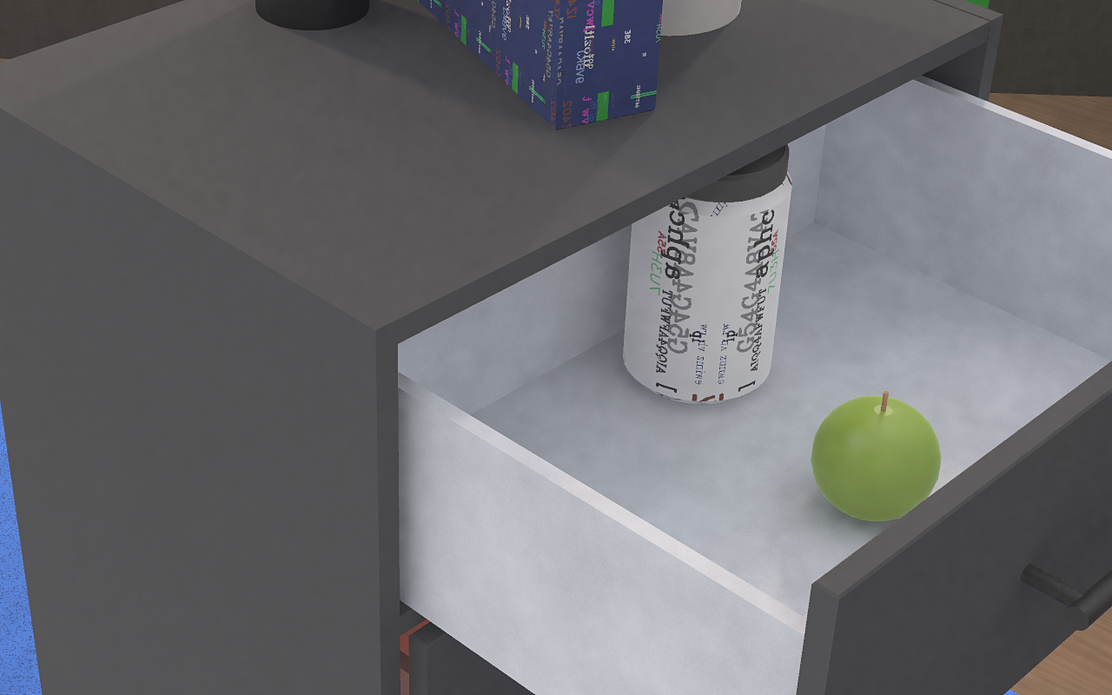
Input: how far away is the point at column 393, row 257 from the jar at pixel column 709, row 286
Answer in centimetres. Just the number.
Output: 20.3
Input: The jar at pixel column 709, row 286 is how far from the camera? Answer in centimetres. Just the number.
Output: 99.0
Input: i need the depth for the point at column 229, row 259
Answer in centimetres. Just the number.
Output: 85.6
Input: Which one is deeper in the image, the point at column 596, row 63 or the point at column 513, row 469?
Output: point at column 596, row 63
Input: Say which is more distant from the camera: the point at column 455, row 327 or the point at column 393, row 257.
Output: point at column 455, row 327
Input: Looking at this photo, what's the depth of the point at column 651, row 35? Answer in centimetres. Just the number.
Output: 94.7
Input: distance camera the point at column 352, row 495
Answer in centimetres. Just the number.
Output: 86.0
